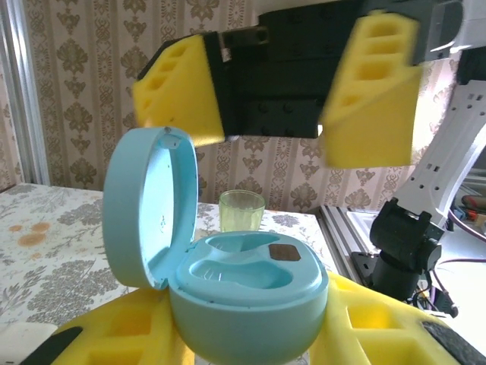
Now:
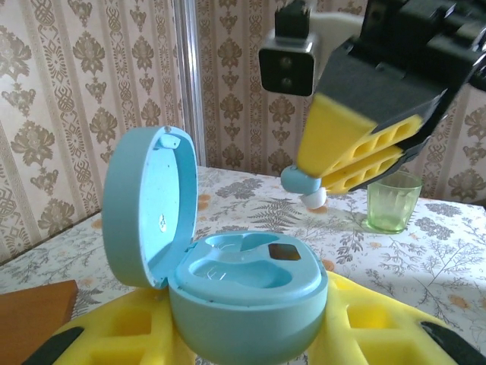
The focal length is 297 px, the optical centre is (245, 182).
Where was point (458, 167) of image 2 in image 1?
[297, 181]
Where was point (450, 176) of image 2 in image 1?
[292, 189]
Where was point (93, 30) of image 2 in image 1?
out of view
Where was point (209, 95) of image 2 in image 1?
[49, 102]
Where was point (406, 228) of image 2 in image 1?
hidden
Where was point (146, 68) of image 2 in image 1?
out of view
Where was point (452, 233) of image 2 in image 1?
hidden
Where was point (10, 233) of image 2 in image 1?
out of view
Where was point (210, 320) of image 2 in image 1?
on the gripper
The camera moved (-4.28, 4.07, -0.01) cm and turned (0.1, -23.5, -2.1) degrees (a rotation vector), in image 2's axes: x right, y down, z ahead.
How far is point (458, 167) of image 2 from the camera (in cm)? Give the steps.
Same point in image 1: (297, 181)
Lens distortion: small
With the camera's turn undone = (297, 181) rotated by (-0.1, 23.5, 2.1) degrees = (441, 186)
Disparity in y = 186 - 167 = 19 px
Pixels from centre = 186 - 182 = 4 px
Depth = (focal length × move down - pixels from centre × move ahead) / disparity = (297 × 4.07 - 4 × (-0.01)) / 19 = (1208.79 - (-0.04)) / 19 = 1208.83 / 19 = 63.6 cm
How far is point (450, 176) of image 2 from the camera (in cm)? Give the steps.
Same point in image 1: (292, 189)
Lens distortion: small
With the camera's turn undone = (292, 189) rotated by (-0.1, 23.5, 2.1) degrees = (434, 195)
Disparity in y = 195 - 176 = 19 px
Pixels from centre = 195 - 182 = 13 px
Depth = (focal length × move down - pixels from centre × move ahead) / disparity = (297 × 4.07 - 13 × (-0.01)) / 19 = (1208.79 - (-0.13)) / 19 = 1208.92 / 19 = 63.6 cm
